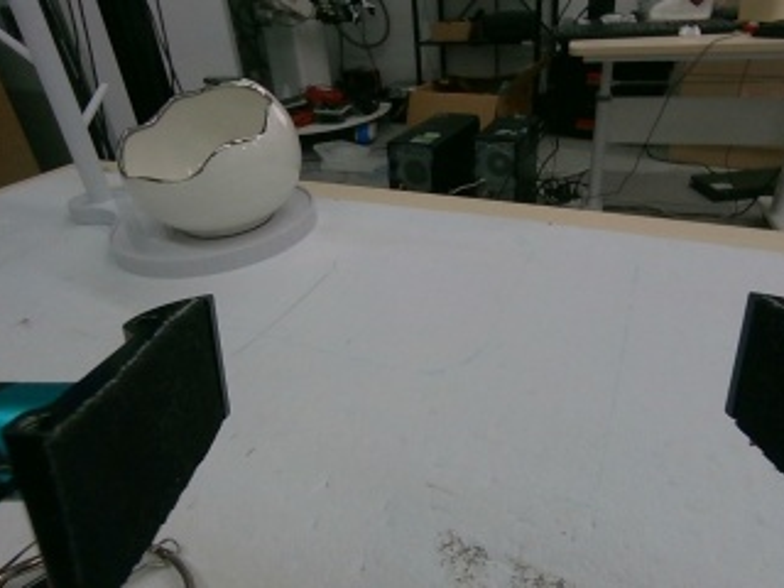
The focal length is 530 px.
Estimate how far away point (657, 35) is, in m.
1.33
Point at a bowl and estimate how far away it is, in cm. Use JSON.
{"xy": [233, 172], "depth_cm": 36.9}
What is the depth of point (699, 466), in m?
0.22
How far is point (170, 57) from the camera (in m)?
1.47
